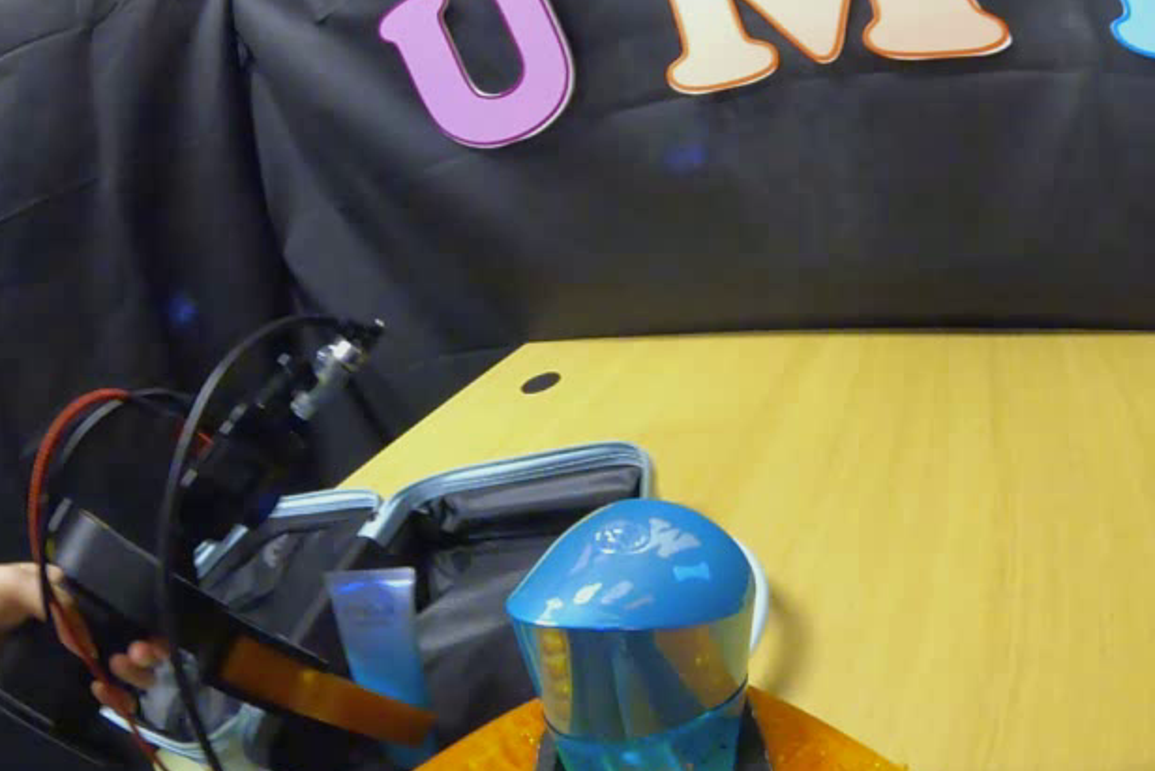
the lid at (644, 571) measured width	4 centimetres
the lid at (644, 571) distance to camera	9 centimetres
